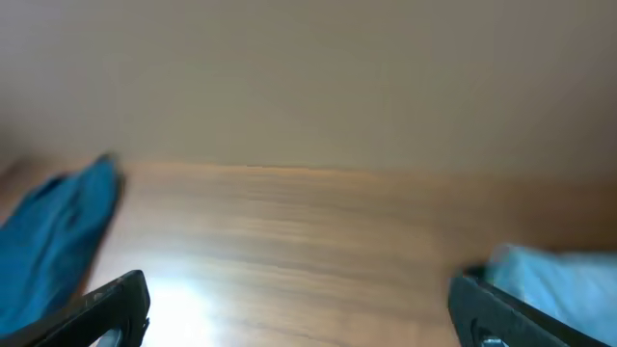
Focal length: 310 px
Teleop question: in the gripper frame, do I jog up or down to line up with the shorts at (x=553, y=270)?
down
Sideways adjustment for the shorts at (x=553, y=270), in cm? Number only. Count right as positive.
+29.7
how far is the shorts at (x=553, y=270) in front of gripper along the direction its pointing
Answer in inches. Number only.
8.7
